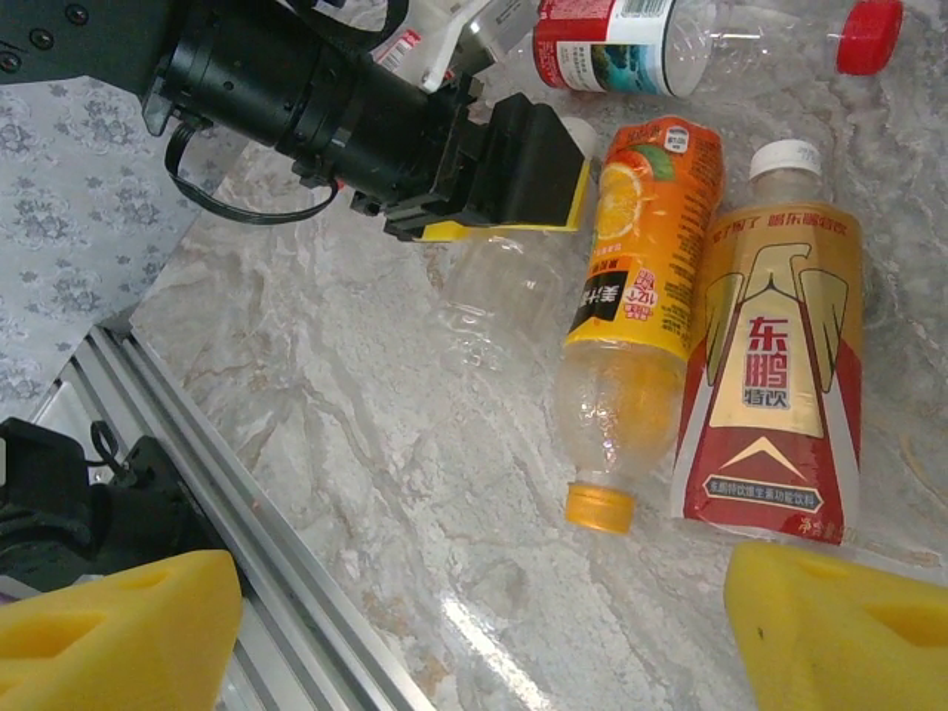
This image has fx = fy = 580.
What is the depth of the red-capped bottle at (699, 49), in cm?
30.8
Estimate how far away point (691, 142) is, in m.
0.280
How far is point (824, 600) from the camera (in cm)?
7.0
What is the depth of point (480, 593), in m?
0.313
